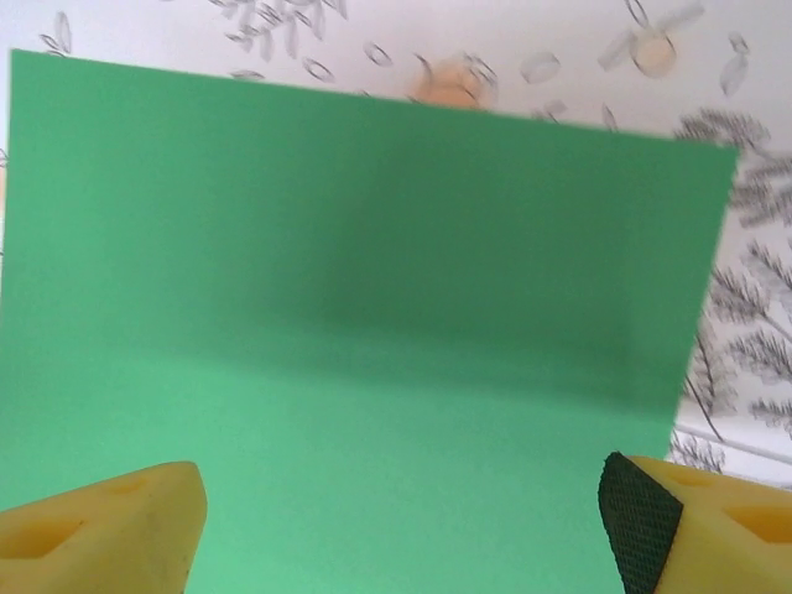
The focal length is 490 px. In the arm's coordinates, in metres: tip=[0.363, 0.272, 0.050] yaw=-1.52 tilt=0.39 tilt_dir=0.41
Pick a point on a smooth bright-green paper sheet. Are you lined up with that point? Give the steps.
Smooth bright-green paper sheet: at (400, 316)
Going straight down, the gripper lands at: (423, 419)
Error right in the image ≈ -0.006 m
Error up in the image ≈ 0.028 m
Image right, in the arm's axes = (cos(yaw), sin(yaw)) = (cos(-1.52), sin(-1.52)) = (0.051, -0.999)
Image up, in the arm's axes = (-sin(yaw), cos(yaw)) = (0.999, 0.051)
Move = error right × image right + error up × image up = -0.006 × (0.051, -0.999) + 0.028 × (0.999, 0.051) = (0.028, 0.007) m
Target = tip + move = (0.363, 0.272) + (0.028, 0.007) = (0.391, 0.279) m
Length of the move = √(0.028² + 0.007²) = 0.029 m
Lined up (within 0.02 m)? 0.029 ≥ 0.02, so no
